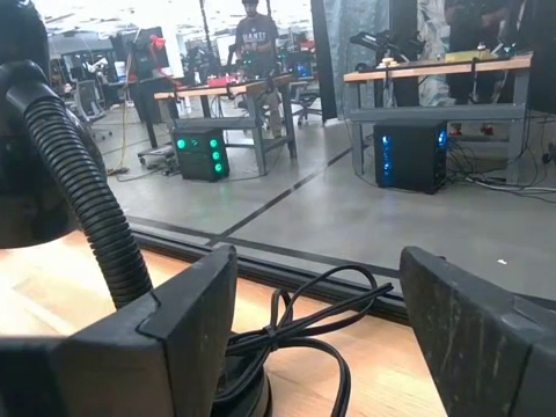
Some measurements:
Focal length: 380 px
The range from the camera to the surface at (x=527, y=43) is 218 cm.
By my estimate, the surface at (x=272, y=225) is 228 cm from the camera.
The segment joining the surface at (x=311, y=51) and the surface at (x=272, y=225) has a length of 219 cm.
From where the picture was taken, the surface at (x=27, y=294) is about 47 cm away.
By my estimate, the surface at (x=99, y=96) is 374 cm from the camera.
